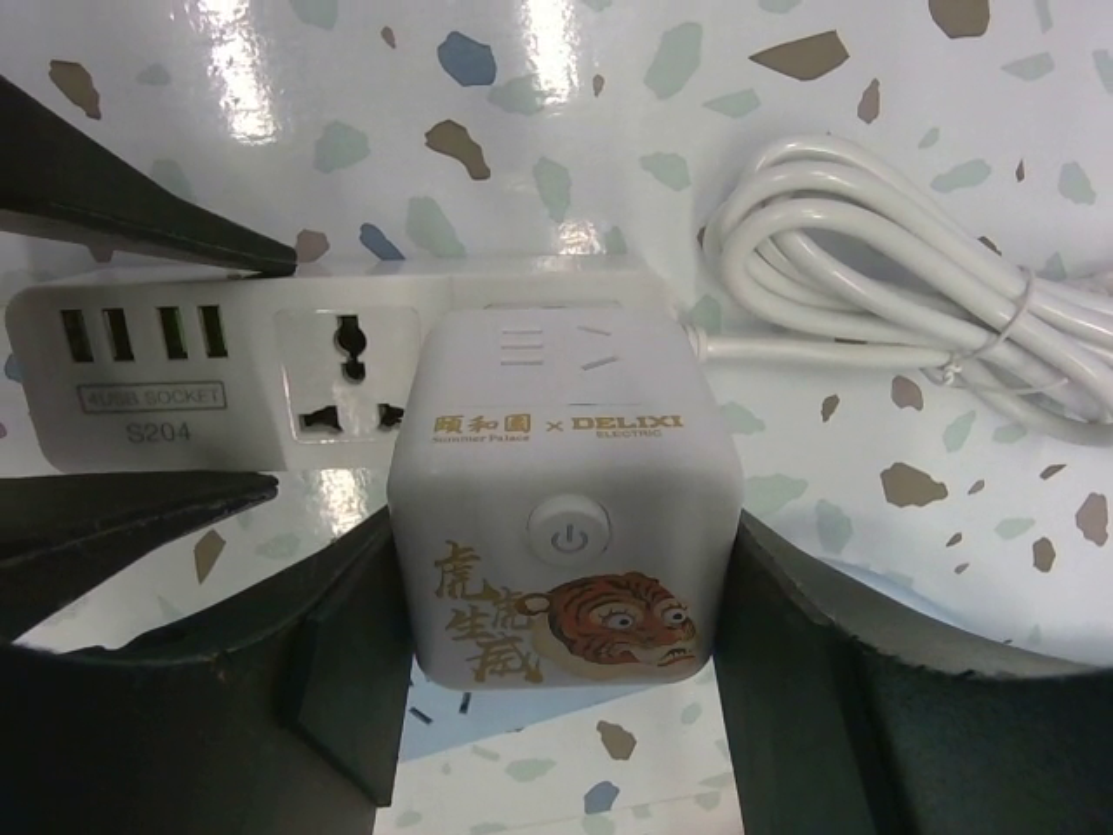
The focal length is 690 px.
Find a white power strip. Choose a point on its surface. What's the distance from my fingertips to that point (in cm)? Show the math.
Where the fingertips would meet: at (563, 510), depth: about 14.9 cm
White power strip: at (152, 369), depth: about 16.0 cm
Forward = object depth - fingertip depth = 16.0 - 14.9 = 1.1 cm
Right of the fingertips: about -9.7 cm
Down from the fingertips: about -3.2 cm
Straight-line distance = sqrt(forward^2 + right^2 + down^2) = sqrt(1.1^2 + (-9.7)^2 + (-3.2)^2) = 10.3 cm
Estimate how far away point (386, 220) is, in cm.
18.8
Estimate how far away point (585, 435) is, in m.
0.11
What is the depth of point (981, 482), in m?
0.23
